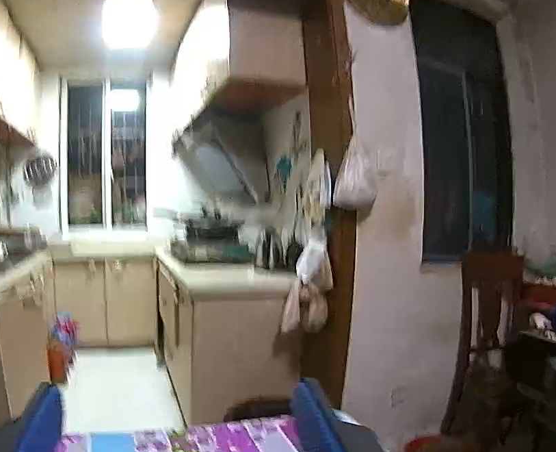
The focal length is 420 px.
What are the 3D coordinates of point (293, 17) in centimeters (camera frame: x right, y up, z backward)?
(11.9, 95.9, -179.0)

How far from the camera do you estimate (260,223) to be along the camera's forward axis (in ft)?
8.158

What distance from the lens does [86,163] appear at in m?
3.320

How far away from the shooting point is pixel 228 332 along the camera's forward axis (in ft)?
5.643

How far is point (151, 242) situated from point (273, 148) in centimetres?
143.5

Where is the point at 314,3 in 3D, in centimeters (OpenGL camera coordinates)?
(20.9, 96.3, -165.8)

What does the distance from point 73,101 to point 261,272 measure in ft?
7.920

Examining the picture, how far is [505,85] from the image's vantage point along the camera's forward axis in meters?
2.120

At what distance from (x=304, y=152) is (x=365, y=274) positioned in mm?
644

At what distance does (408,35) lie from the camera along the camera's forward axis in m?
1.703

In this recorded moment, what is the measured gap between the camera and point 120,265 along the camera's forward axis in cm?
291.3

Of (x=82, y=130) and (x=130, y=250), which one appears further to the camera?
(x=82, y=130)

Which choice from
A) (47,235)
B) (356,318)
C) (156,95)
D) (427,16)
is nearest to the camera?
(356,318)

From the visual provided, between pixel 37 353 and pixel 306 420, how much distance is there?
201.6cm

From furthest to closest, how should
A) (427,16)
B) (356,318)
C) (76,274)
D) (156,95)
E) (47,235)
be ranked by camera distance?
(156,95)
(47,235)
(76,274)
(427,16)
(356,318)

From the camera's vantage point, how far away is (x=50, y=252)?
110.65 inches

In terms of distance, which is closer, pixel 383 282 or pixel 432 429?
pixel 383 282

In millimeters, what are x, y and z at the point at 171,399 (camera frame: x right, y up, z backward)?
(-591, -1002, -2233)

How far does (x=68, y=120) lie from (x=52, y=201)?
0.725 m

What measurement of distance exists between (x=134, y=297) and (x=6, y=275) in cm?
125.9

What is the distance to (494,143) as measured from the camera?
2077mm

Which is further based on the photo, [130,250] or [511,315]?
[130,250]

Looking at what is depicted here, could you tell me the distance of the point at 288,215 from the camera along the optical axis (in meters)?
2.136
